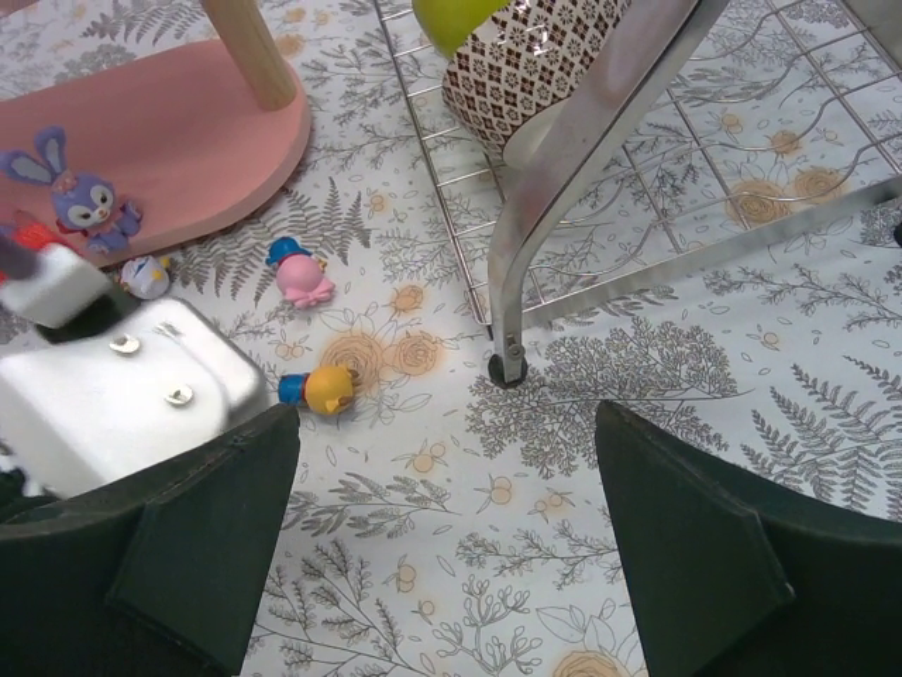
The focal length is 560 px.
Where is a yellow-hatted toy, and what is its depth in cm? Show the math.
Pixel: (324, 388)
Opposite edges: (278, 389), (353, 389)
Apparent span = 353 − 278 = 75 px
True span ≈ 4.4 cm
Distance from the camera = focal length × true span ÷ apparent span = 560 × 4.4 ÷ 75 = 32.9 cm
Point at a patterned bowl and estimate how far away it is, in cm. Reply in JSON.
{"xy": [522, 64], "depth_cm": 26.7}
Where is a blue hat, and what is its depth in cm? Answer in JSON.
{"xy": [283, 247], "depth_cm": 36.1}
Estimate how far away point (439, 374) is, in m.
0.337
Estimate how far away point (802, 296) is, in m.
0.326
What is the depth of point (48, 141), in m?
0.304
